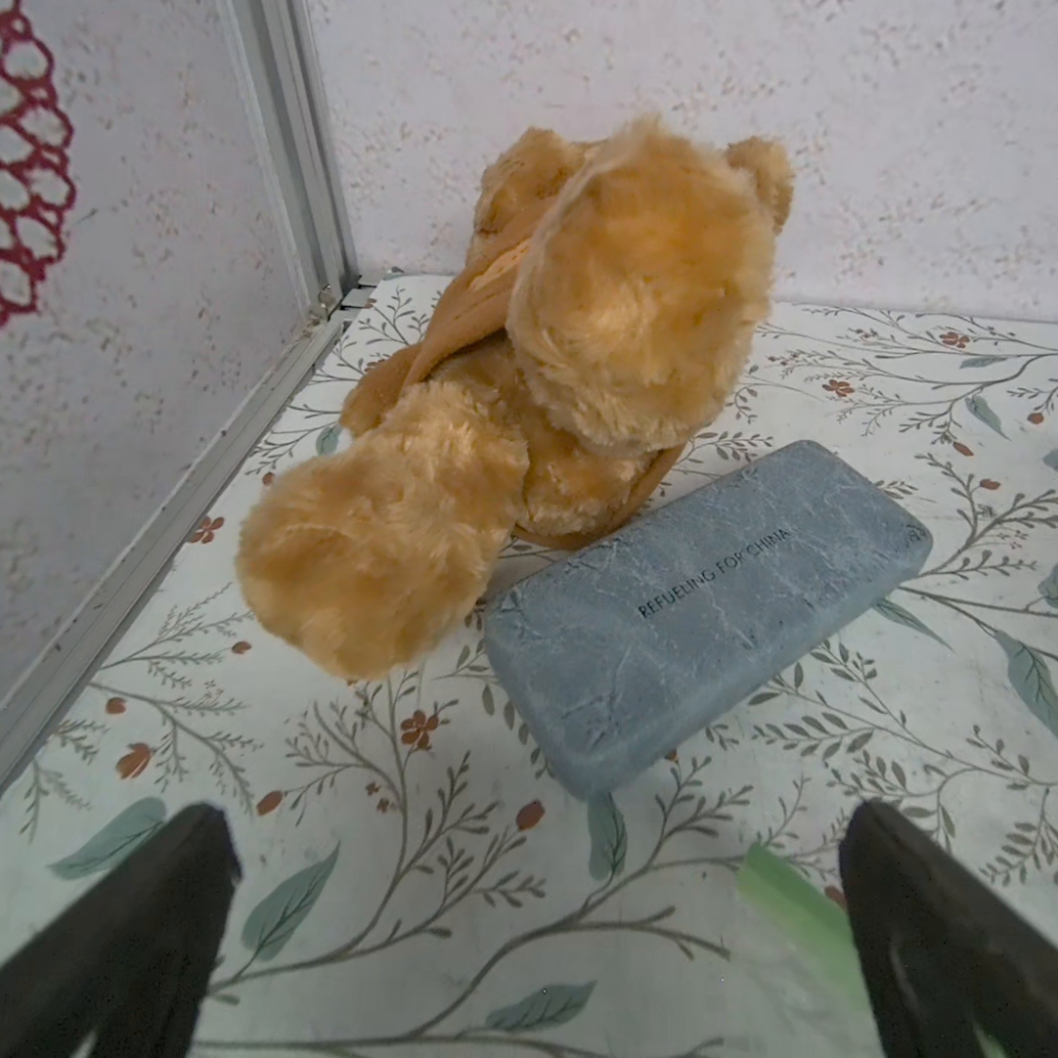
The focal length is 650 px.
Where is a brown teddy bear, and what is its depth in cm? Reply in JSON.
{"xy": [523, 424], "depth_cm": 23.7}
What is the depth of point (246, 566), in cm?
17.9
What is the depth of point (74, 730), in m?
0.237
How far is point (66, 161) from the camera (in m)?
0.299
